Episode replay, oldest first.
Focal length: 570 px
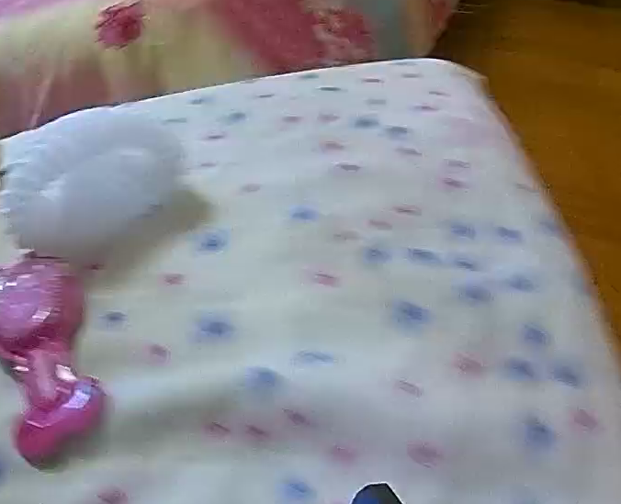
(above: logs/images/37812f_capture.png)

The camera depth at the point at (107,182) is 22.2 centimetres.
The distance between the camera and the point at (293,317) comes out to 18.1 centimetres.
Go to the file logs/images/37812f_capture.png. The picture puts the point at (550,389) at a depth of 15.0 centimetres.
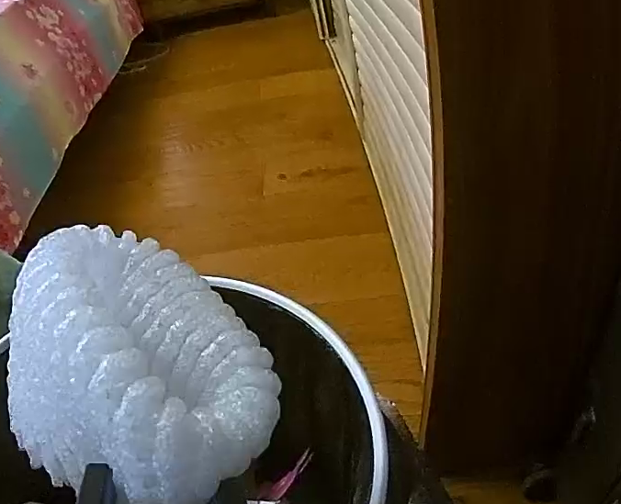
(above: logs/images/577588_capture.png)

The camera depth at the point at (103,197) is 123.3 centimetres.
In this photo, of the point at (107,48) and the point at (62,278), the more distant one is the point at (107,48).
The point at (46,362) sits 12.1 centimetres from the camera.
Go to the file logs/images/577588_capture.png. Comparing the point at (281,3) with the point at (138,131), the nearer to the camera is the point at (138,131).
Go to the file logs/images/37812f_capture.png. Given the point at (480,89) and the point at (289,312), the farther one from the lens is the point at (480,89).
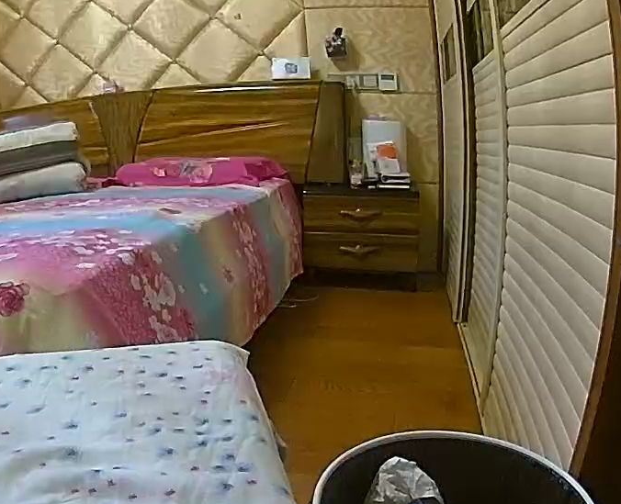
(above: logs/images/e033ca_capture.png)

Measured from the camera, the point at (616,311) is 55.2 centimetres away.
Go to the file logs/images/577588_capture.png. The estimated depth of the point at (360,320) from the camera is 87.1 centimetres.
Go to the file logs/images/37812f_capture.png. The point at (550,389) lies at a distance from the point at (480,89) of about 19.7 centimetres.
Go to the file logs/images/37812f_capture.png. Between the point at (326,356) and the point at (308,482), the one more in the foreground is the point at (308,482).
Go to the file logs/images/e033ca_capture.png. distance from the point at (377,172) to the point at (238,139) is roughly 64.1 centimetres
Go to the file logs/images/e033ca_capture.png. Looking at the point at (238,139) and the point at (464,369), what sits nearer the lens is the point at (464,369).
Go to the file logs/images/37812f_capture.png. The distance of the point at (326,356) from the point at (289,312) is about 2.4 centimetres.
